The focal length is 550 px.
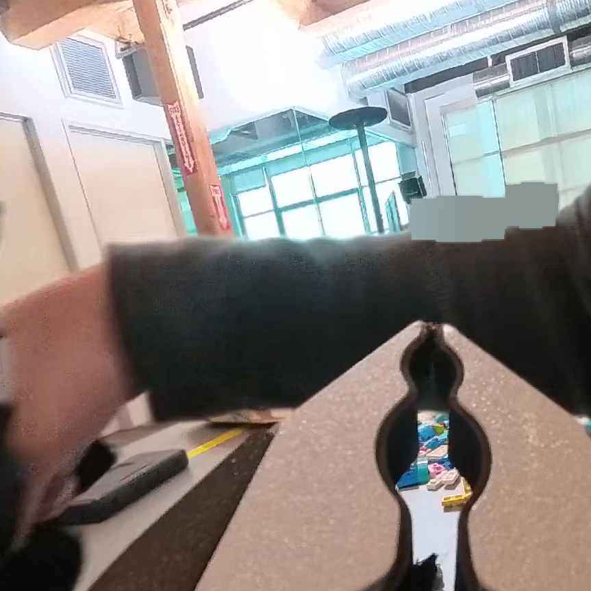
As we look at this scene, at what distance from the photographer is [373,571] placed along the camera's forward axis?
0.066m

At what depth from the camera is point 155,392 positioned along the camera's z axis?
0.227 meters

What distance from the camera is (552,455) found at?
8.0 cm

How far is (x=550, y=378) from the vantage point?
221 mm

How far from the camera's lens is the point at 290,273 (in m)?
0.233

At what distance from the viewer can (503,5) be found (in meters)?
4.782

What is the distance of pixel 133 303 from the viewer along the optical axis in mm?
220

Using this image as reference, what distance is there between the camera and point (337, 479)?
0.274 ft

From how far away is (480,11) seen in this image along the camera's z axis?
487.0cm
